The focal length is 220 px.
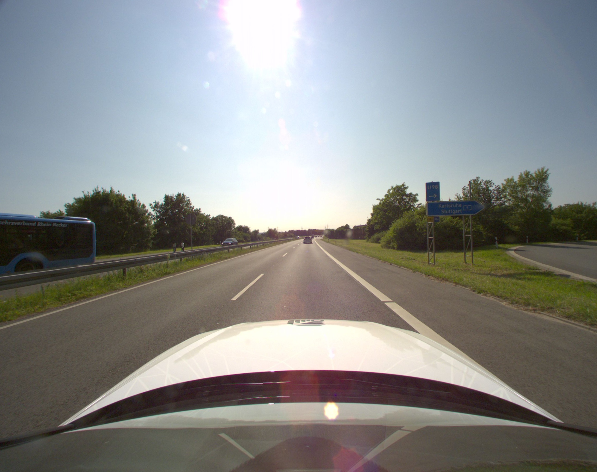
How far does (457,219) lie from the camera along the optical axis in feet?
69.7

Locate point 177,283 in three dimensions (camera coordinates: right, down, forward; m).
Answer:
(-4.38, 1.69, 7.80)

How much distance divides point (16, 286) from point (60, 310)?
3.97ft

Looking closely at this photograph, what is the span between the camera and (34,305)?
5551 millimetres

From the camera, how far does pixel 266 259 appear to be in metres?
16.2

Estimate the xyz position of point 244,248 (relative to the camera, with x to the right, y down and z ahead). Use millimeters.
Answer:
(-6686, 1572, 25412)

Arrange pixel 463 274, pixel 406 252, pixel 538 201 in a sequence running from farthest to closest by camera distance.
1. pixel 538 201
2. pixel 406 252
3. pixel 463 274

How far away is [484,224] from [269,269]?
111 ft

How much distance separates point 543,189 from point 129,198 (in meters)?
66.7

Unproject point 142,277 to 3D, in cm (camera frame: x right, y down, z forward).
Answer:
(-619, 162, 862)

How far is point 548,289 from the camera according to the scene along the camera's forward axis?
5.48 m

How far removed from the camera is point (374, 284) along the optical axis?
23.4 feet

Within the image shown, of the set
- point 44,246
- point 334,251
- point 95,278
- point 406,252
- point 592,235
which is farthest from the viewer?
point 592,235

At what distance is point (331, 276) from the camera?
8543 mm

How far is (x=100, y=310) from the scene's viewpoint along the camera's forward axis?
502cm

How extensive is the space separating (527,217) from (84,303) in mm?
51211

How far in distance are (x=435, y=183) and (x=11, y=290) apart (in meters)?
14.7

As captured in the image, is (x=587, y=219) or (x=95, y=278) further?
(x=587, y=219)

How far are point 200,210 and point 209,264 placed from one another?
5574 cm

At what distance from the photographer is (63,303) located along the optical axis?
19.2 ft

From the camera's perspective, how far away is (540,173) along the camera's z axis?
35378 millimetres

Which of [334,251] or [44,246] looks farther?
[334,251]
